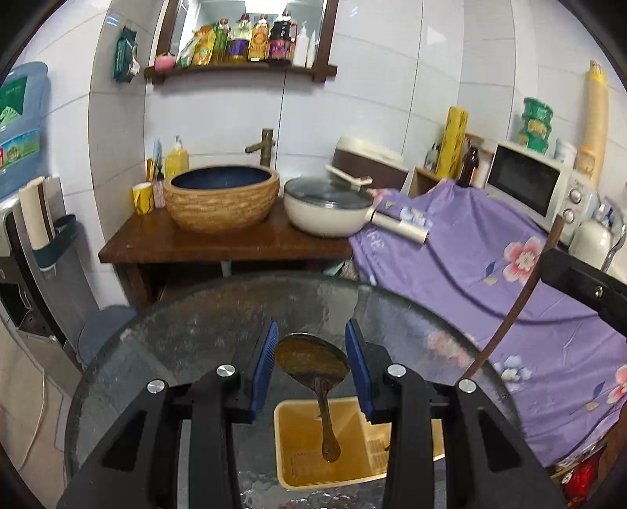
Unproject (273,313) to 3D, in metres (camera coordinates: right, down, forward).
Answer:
(-0.074, 0.095, 0.450)

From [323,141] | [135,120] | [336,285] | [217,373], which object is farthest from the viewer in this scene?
[323,141]

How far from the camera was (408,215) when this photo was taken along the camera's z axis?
2.255 feet

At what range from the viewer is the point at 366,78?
2.619 feet

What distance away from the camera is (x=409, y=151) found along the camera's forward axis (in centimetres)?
103.6

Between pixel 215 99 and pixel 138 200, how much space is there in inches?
19.60

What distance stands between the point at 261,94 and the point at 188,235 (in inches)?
24.60

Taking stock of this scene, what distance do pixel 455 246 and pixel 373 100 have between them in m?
0.72

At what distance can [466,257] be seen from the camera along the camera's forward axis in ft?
2.23

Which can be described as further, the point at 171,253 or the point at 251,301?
the point at 171,253

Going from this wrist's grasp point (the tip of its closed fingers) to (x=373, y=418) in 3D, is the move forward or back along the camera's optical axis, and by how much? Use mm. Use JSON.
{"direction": "back", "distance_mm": 64}

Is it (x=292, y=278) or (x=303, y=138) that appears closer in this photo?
(x=292, y=278)

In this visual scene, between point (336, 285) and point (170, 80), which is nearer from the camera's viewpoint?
point (336, 285)

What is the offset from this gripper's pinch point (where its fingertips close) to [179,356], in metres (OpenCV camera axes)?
(-0.219, 0.118, 0.201)

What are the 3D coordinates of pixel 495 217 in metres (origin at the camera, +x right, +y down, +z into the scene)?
(0.650, -0.165, 0.660)

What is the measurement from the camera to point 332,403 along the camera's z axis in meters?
0.17

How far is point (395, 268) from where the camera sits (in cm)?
70.1

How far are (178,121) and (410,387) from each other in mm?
1089

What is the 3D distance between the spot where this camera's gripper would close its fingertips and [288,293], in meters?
0.38

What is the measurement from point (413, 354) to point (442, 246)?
0.43 metres

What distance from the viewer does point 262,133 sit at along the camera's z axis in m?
0.80

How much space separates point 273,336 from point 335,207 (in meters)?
0.56

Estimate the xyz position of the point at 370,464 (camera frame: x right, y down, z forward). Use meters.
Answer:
(0.046, 0.158, 0.136)

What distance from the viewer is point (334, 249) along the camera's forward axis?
690mm

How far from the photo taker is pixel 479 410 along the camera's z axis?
0.05 meters

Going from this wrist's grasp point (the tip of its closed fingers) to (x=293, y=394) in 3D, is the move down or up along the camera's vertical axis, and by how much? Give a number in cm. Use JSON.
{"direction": "down", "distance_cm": 15.5}

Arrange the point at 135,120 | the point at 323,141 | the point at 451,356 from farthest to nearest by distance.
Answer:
the point at 323,141
the point at 135,120
the point at 451,356
